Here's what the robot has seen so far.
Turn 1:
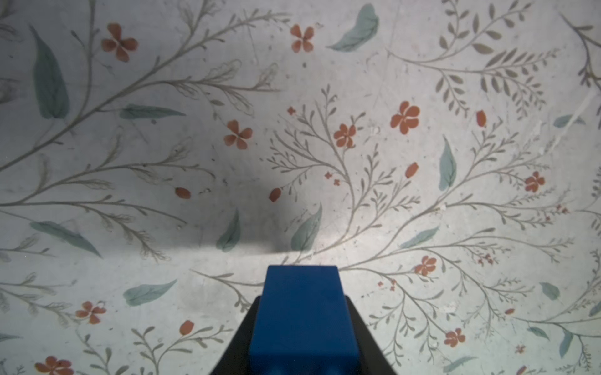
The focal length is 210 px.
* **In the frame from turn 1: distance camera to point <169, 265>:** 12 cm
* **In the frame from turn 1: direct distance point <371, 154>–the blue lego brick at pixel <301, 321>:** 9 cm
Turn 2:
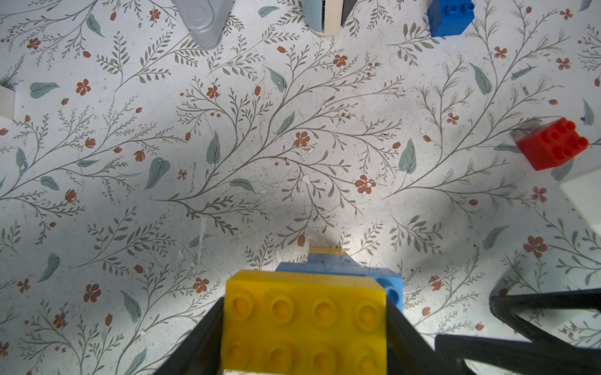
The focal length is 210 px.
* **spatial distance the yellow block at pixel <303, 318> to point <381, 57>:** 24 cm
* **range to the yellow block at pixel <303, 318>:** 8 cm
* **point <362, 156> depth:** 21 cm
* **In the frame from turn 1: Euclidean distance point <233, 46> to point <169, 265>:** 12 cm
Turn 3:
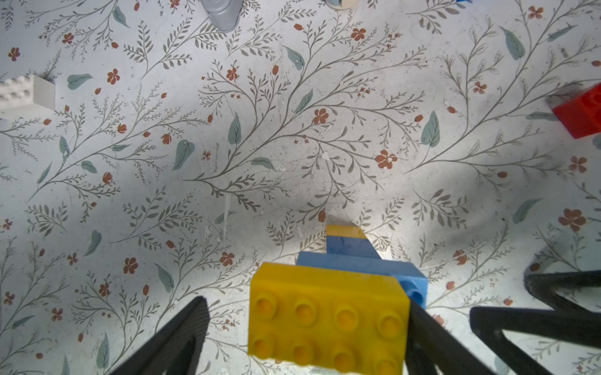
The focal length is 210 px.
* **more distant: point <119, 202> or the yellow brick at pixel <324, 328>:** point <119, 202>
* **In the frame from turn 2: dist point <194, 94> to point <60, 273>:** 21 cm
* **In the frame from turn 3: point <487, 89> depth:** 20 cm
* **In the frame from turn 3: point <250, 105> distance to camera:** 22 cm
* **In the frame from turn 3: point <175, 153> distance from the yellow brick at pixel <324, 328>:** 22 cm
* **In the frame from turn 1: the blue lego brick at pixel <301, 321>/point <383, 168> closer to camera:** the blue lego brick at pixel <301, 321>
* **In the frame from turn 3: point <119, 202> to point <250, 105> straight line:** 17 cm
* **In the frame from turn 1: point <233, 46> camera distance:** 10 cm
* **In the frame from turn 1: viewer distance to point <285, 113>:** 11 cm
